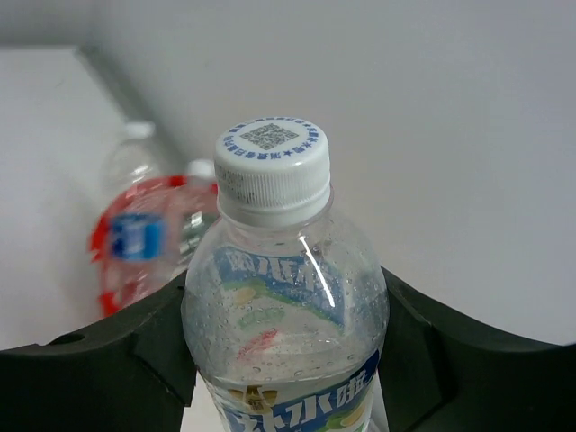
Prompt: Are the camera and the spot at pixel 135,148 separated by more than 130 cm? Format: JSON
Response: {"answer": false}

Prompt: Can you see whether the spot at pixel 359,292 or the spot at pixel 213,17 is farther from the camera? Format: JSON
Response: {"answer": "spot at pixel 213,17"}

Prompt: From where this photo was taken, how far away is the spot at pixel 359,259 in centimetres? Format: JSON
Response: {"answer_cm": 10.5}

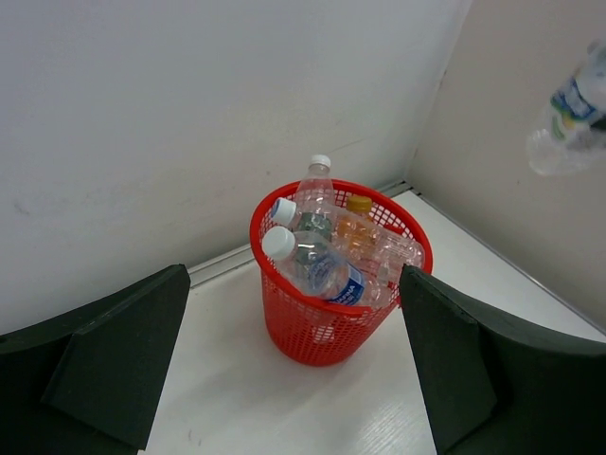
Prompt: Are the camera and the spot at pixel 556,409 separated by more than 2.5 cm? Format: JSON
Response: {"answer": true}

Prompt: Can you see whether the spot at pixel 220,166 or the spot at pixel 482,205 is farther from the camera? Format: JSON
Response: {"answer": "spot at pixel 482,205"}

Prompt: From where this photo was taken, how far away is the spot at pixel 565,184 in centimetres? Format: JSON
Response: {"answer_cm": 79.1}

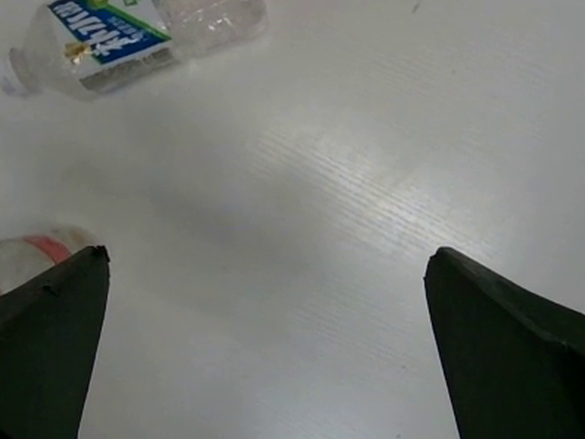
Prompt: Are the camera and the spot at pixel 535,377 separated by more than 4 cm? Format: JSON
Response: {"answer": true}

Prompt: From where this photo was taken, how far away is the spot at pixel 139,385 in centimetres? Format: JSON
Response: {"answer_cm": 45.6}

